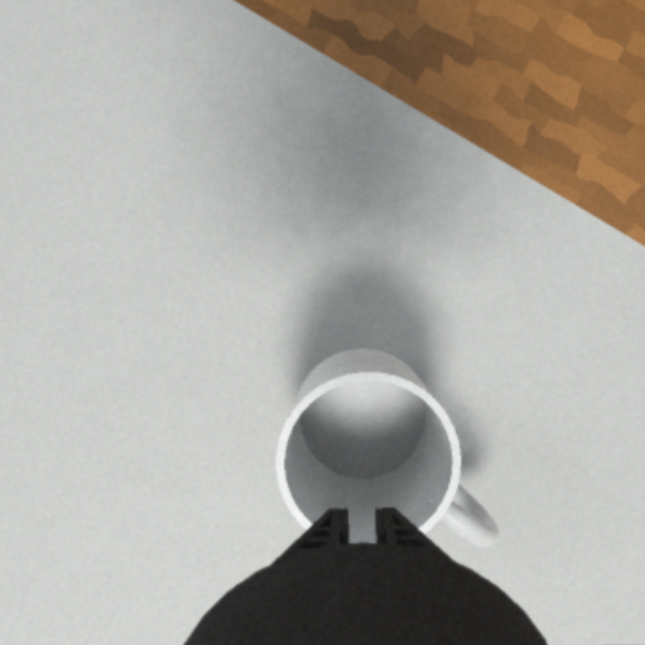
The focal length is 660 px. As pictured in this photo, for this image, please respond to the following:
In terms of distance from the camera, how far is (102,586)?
0.340m

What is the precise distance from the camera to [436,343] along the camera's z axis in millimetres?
327

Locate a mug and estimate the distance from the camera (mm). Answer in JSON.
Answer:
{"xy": [374, 451], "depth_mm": 327}

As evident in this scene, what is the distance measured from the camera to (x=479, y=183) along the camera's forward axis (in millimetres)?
322

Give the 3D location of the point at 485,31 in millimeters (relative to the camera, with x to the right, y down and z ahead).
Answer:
(78, -139, 318)

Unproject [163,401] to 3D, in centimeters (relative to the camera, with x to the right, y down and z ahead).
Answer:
(-7.9, 4.0, 33.3)

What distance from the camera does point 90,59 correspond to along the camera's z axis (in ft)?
1.067

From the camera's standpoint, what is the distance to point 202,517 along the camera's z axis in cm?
33.6

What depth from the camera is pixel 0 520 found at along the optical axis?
1.115ft

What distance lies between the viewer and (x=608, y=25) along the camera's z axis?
0.315 m

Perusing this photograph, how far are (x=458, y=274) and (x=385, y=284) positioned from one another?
37 mm

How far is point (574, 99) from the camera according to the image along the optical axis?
12.51 inches
